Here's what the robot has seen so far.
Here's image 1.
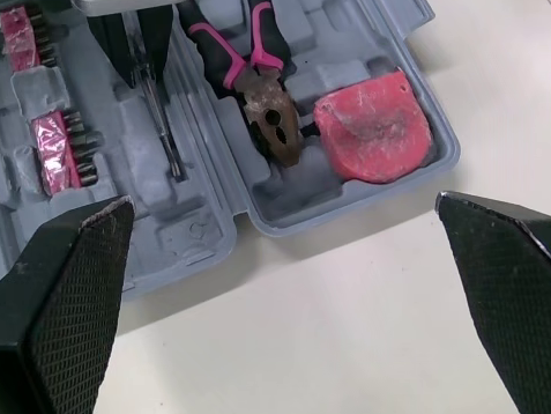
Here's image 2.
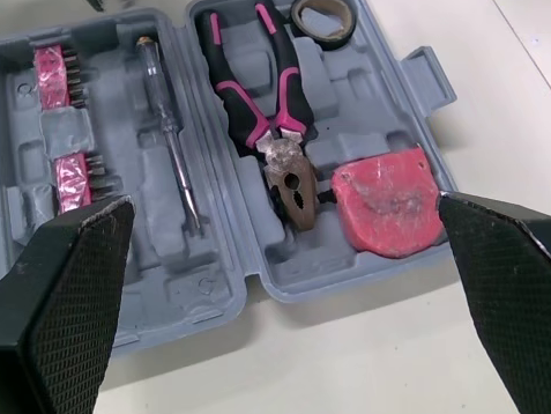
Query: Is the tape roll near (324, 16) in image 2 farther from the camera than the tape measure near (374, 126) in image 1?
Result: yes
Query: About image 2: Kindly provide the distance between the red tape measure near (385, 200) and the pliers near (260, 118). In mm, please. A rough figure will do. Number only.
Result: 83
